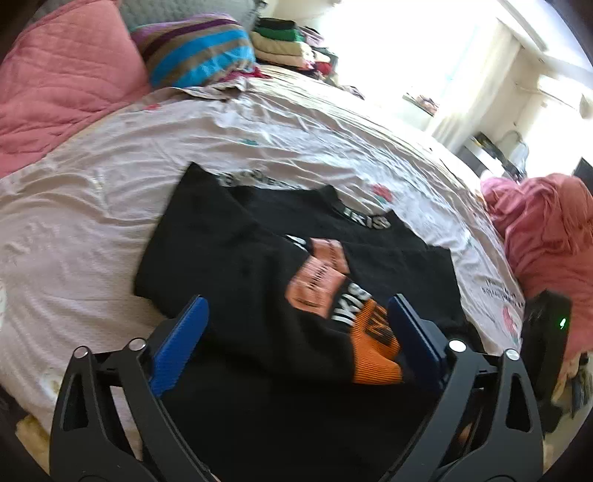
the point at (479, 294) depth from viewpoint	35.4 cm
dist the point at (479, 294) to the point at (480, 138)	314.8 cm
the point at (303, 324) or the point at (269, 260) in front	the point at (303, 324)
